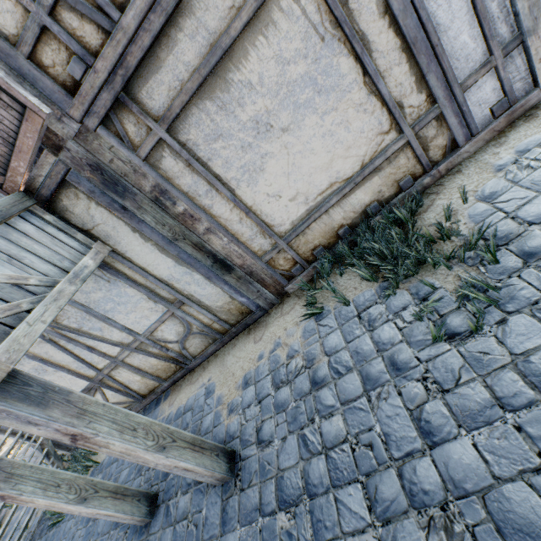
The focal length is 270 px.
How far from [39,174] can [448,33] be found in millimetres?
4066

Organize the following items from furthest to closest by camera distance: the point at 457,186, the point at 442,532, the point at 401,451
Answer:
the point at 457,186 → the point at 401,451 → the point at 442,532

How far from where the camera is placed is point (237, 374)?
3.61 metres

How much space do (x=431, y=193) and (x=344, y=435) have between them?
2.63 m

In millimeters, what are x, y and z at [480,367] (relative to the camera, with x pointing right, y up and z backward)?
(1376, -634, -1772)

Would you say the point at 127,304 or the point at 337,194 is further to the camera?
the point at 127,304

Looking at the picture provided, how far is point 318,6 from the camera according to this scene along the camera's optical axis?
2.23 metres

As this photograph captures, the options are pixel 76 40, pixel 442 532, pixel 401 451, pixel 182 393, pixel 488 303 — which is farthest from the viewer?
pixel 182 393

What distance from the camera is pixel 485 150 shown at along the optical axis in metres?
2.84

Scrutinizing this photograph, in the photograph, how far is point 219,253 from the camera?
11.3 ft

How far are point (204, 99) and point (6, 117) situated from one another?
1.60 m

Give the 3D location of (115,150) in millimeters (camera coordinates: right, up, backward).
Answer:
(-1548, 1194, -2699)

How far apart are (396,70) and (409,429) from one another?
3026 mm

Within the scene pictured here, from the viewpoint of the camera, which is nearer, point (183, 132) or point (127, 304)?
point (183, 132)

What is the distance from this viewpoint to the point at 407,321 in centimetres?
233

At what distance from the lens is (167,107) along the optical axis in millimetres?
2533

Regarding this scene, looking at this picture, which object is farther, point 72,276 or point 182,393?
point 182,393

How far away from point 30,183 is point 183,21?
2142mm

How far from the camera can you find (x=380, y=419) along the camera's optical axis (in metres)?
2.02

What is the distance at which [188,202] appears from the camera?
3.01 meters

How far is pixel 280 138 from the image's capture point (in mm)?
2752

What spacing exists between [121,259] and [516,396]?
149 inches

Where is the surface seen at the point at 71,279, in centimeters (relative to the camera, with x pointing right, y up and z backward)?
(-185, -8, -252)
